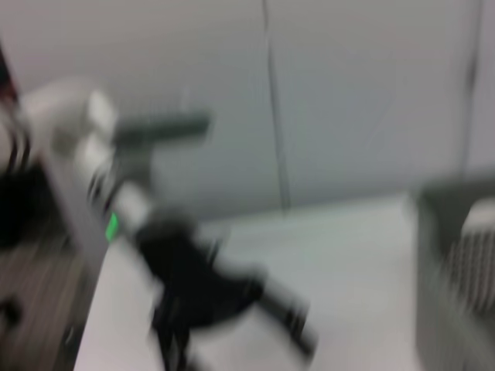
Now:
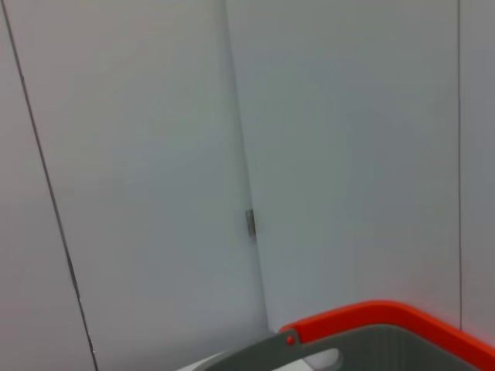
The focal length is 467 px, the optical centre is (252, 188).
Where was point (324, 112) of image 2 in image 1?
out of view
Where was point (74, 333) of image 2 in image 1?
[263, 168]
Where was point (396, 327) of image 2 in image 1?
out of view
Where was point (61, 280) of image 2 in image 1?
[259, 116]
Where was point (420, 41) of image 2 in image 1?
out of view
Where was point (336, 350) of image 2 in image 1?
out of view
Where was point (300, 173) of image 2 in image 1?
out of view
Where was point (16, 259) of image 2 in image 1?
[223, 88]
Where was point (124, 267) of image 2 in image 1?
[318, 112]
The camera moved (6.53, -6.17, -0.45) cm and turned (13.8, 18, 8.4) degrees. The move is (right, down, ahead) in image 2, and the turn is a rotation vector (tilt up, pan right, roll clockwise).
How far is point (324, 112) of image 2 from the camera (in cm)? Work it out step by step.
Same point in image 1: out of view, so can't triangulate
Estimated depth ≈ 59.0 cm
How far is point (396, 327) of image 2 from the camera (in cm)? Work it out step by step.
Same point in image 1: out of view, so can't triangulate
Estimated depth ≈ 49.6 cm
